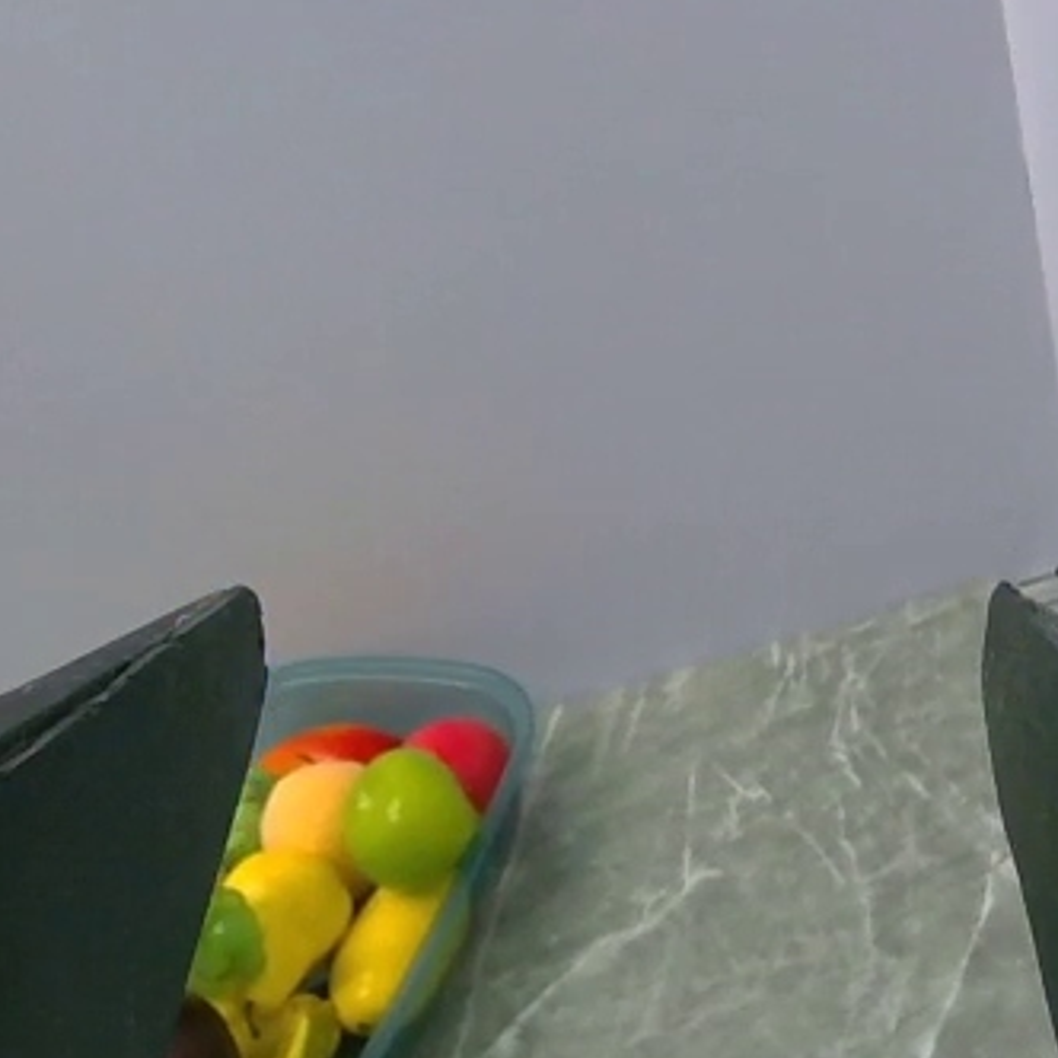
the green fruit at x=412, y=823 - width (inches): 2.8
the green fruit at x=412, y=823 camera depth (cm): 67.0
